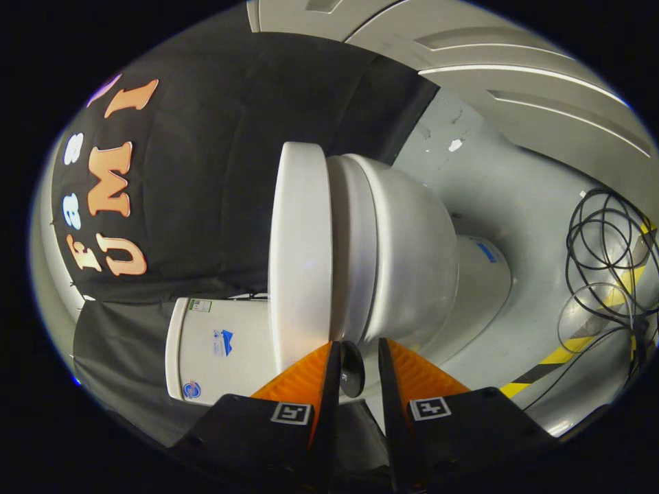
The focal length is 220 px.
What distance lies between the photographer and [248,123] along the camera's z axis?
0.694m

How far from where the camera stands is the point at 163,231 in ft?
3.027

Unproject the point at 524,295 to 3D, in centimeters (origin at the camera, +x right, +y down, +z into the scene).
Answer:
(30.9, 8.7, 25.2)

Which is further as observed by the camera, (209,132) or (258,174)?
(258,174)

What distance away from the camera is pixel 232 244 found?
1.153 meters

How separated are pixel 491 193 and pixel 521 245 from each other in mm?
140

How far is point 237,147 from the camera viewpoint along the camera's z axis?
76.1 cm

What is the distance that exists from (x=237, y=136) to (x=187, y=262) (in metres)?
0.864

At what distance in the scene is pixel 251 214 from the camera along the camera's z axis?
1.041 m

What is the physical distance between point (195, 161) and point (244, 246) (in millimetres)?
607

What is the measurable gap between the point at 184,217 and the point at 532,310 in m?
1.262

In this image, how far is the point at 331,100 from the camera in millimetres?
696

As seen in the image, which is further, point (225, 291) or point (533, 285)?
point (225, 291)

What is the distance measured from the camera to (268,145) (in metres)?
0.793

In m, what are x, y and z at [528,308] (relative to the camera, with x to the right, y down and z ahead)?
(0.309, 0.109, 0.237)

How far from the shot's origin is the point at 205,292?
4.411 ft

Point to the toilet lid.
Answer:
[299,254]

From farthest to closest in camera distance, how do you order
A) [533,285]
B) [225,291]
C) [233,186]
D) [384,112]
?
[225,291] → [233,186] → [384,112] → [533,285]
